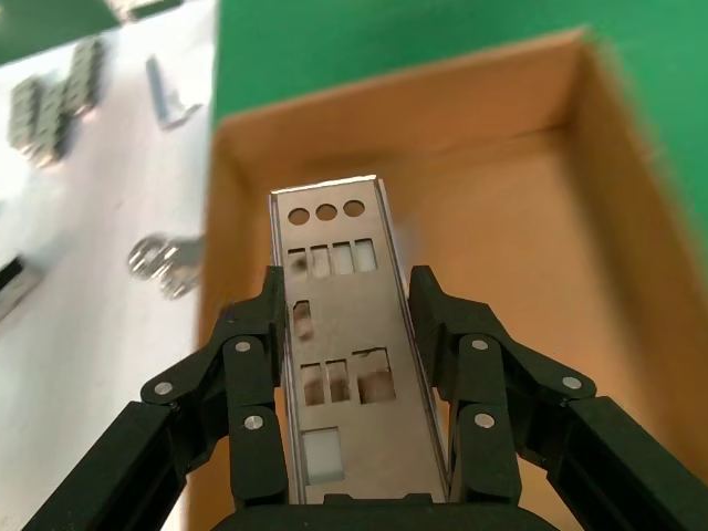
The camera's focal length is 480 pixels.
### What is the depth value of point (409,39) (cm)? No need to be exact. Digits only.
32

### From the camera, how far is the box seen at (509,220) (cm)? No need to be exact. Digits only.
24

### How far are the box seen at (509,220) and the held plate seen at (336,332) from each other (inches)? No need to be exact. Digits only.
5

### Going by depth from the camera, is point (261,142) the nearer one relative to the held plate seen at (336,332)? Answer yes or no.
no

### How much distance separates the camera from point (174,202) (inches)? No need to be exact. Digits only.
17

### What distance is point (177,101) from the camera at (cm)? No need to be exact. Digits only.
51

